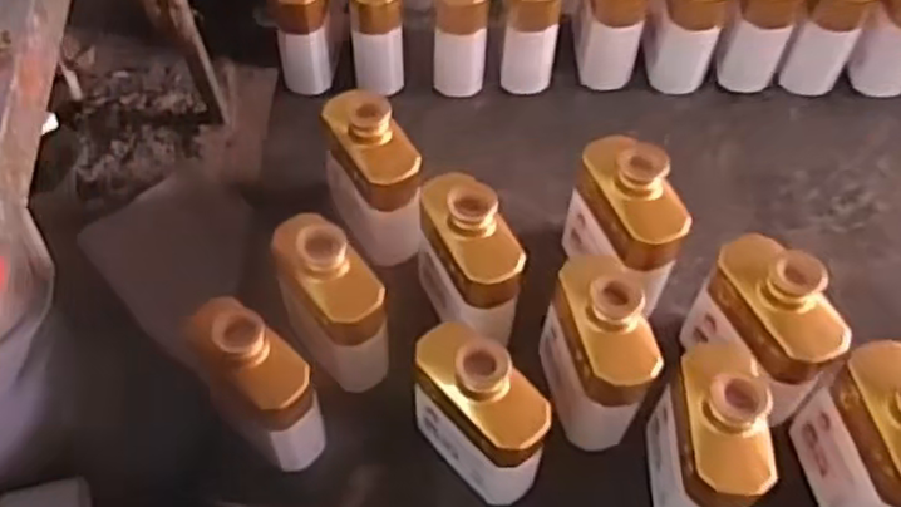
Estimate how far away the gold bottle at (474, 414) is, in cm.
68.8
